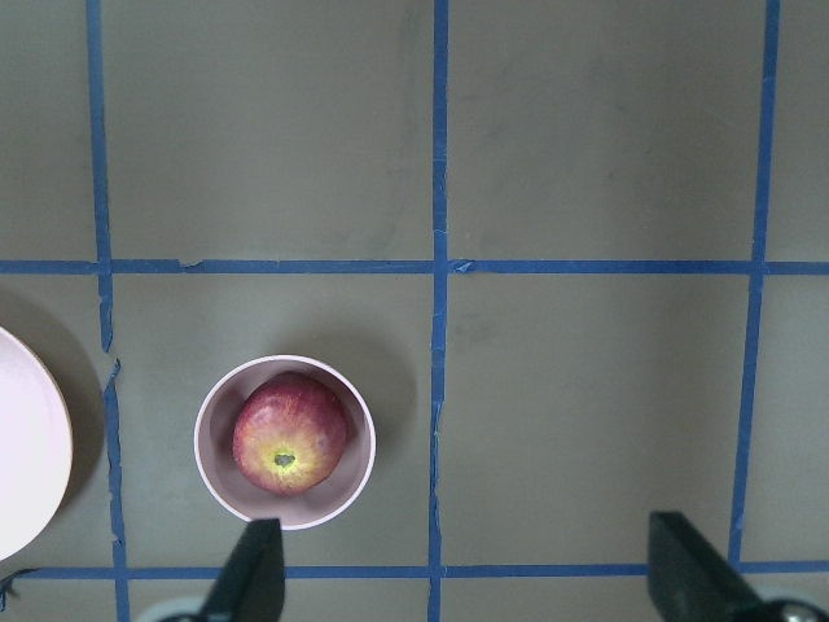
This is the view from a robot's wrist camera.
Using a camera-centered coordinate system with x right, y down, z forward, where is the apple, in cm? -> (-7.9, 7.3, 38.2)
